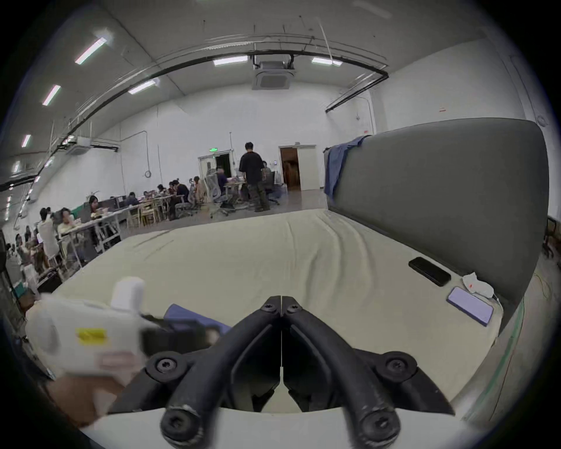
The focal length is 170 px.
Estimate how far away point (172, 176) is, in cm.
625.7
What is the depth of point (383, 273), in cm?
45.8
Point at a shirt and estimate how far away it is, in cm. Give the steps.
Location: (250, 162)
Opposite edges: (249, 184), (252, 151)
Size in the image = √((252 − 249)² + (184 − 151)²) = 33 px
Physical size ≈ 75.0 cm
Depth = focal length × physical size / size in the image = 170 × 75.0 / 33 = 386.4 cm
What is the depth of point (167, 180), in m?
6.260
